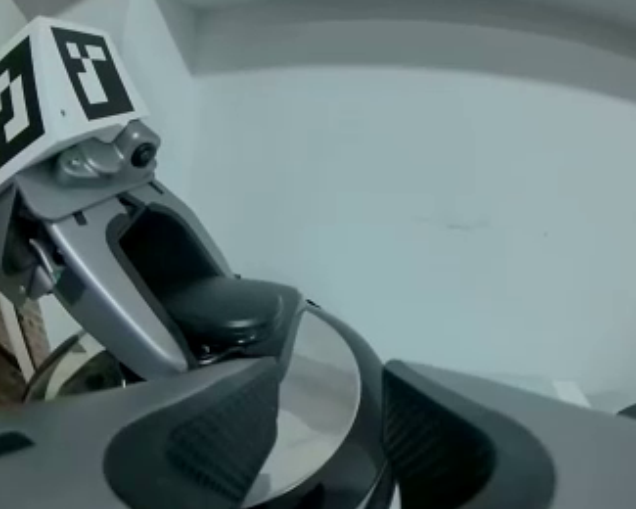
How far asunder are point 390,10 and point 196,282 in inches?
22.05

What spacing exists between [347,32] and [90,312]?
0.57m

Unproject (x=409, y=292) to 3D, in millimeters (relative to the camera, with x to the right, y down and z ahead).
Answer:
(180, 77, 566)

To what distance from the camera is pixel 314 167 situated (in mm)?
545

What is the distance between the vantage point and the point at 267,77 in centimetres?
51.6

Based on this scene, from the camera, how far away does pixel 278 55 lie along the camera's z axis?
49.8 cm

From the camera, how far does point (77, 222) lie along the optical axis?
0.12 metres

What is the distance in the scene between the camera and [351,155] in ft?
1.71

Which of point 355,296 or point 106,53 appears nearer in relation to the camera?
point 106,53

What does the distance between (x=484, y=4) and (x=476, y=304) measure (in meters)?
0.58

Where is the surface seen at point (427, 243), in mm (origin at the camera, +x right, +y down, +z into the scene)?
(205, -18, 533)

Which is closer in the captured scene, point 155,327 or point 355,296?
point 155,327

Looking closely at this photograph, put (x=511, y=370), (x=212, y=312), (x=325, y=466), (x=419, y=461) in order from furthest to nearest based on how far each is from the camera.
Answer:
(x=511, y=370) > (x=212, y=312) > (x=325, y=466) > (x=419, y=461)

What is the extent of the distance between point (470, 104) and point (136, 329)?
0.56 m

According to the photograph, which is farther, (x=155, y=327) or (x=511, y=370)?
(x=511, y=370)

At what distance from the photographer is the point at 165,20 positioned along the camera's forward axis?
0.43 m

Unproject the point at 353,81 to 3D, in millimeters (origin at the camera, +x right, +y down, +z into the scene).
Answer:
(62, -316, 481)

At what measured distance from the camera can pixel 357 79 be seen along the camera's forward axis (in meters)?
0.48

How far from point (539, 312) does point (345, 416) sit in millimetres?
567

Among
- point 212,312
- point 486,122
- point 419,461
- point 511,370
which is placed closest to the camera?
point 419,461

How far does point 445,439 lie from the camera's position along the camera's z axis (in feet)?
0.24

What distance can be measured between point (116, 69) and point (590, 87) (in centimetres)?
70.3

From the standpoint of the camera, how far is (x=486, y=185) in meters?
0.48
